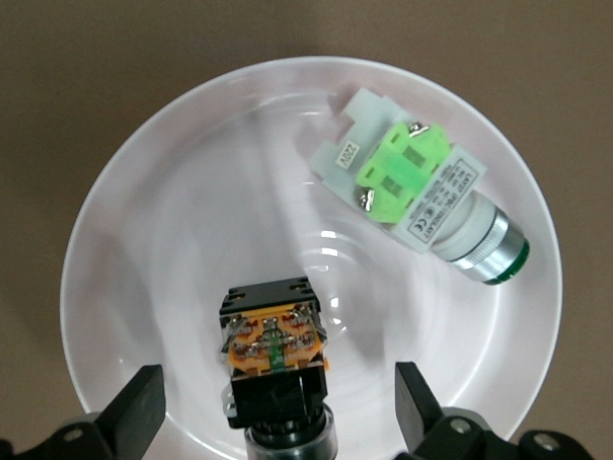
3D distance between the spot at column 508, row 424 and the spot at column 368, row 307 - 3 in
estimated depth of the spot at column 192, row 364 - 6 in
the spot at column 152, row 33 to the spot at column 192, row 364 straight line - 5 in
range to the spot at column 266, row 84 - 5 in
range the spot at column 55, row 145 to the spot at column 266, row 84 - 3 in
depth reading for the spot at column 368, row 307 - 6 in
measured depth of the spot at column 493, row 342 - 7 in
